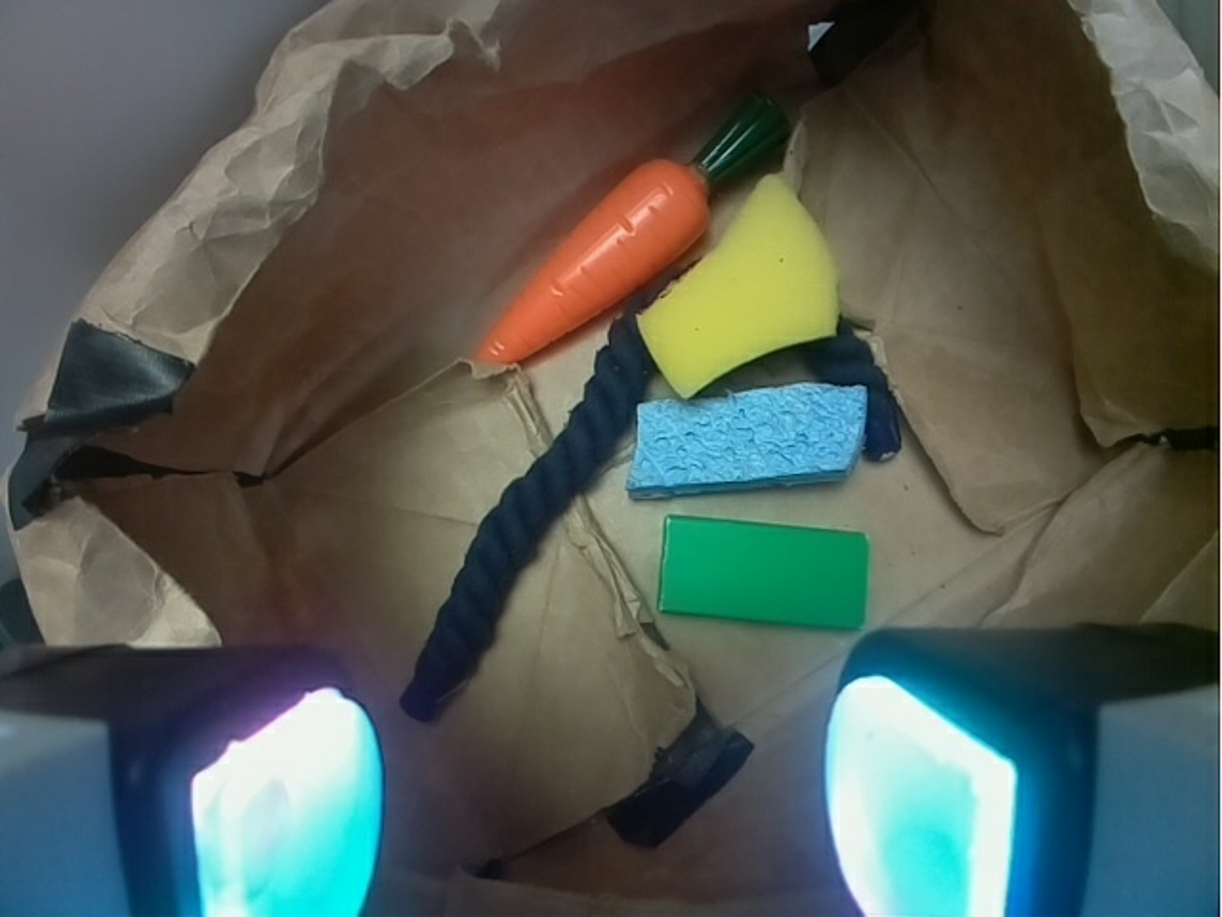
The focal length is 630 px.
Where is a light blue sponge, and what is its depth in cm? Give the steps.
Pixel: (795, 434)
Edges: (637, 449), (863, 428)
Size in the image = √((863 − 637)² + (449 − 428)²) = 227 px
Actual size ≈ 6.4 cm
Depth = focal length × actual size / size in the image = 630 × 6.4 / 227 = 17.8 cm
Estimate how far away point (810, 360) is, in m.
0.188
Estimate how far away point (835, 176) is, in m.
0.199
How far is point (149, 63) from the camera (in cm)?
24.5
